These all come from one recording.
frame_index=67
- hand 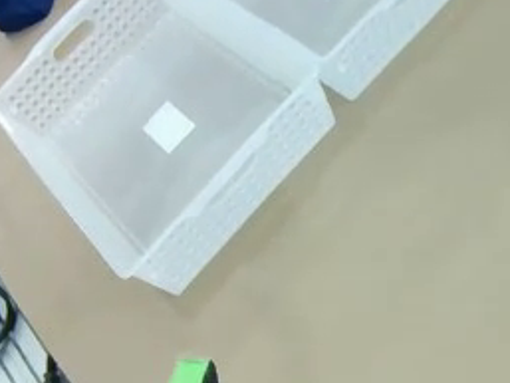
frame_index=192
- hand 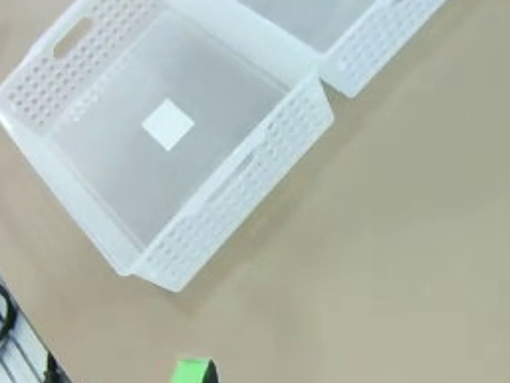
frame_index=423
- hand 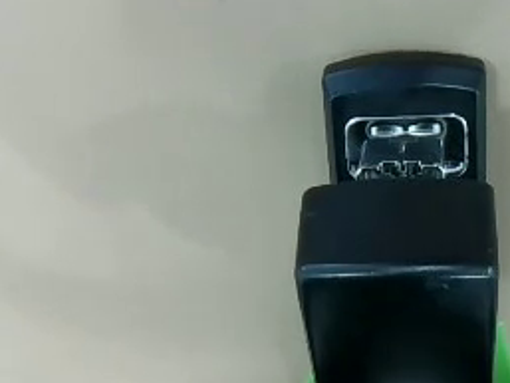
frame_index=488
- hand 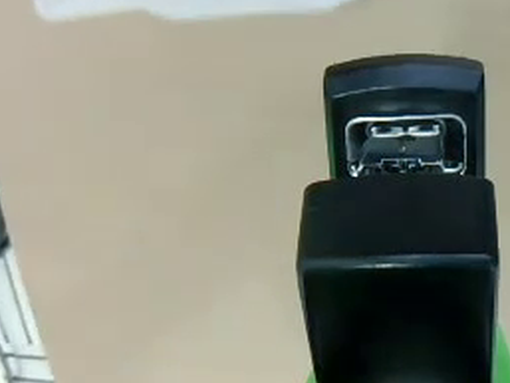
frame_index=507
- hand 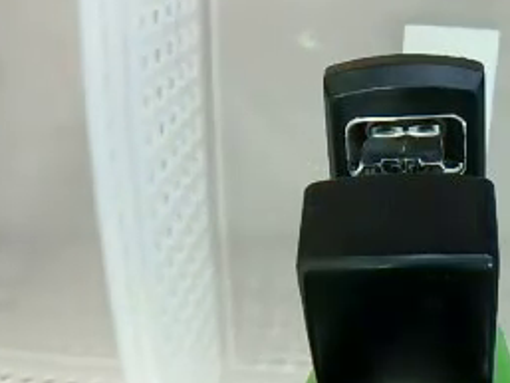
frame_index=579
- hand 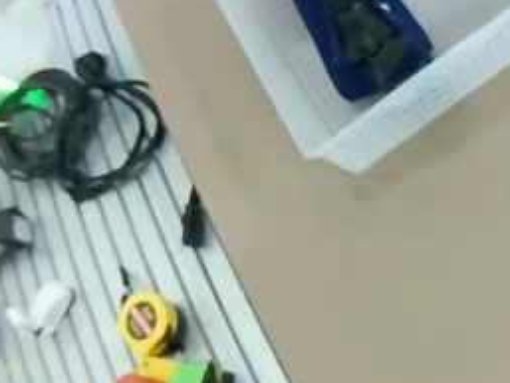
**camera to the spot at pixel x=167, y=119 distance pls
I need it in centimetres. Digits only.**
64.0

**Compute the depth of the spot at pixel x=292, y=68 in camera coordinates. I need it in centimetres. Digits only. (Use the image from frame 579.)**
58.1

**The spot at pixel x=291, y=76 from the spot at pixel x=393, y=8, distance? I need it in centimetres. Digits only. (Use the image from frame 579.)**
9.5

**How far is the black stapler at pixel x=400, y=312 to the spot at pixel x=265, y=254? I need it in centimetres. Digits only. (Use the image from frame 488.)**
34.5

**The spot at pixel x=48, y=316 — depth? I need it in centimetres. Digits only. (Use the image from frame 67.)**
63.1

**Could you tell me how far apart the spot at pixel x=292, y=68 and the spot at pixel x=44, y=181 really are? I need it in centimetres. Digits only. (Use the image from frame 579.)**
45.0

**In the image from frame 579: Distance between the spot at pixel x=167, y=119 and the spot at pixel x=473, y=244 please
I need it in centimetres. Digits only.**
30.0

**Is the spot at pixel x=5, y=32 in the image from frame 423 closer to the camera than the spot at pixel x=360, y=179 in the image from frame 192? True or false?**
true

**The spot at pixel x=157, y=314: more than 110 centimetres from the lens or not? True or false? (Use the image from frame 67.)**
false

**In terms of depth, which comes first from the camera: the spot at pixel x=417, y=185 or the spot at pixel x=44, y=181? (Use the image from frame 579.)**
spot at pixel x=417, y=185

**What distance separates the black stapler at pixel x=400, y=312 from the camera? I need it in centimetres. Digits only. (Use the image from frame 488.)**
9.3

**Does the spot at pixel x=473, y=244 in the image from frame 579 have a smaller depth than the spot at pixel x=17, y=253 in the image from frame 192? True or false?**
true

